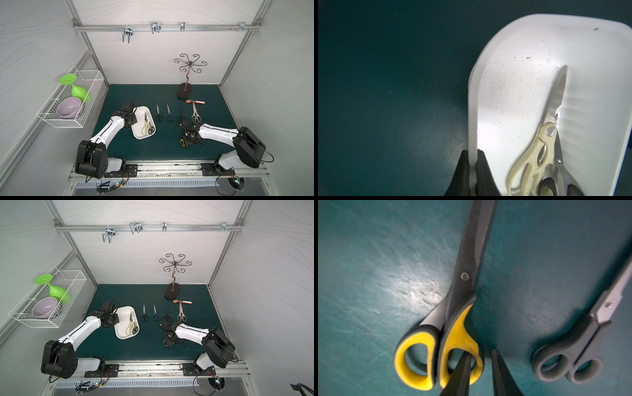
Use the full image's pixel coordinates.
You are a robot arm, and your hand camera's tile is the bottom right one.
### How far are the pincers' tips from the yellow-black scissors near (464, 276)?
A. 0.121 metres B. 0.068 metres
B.

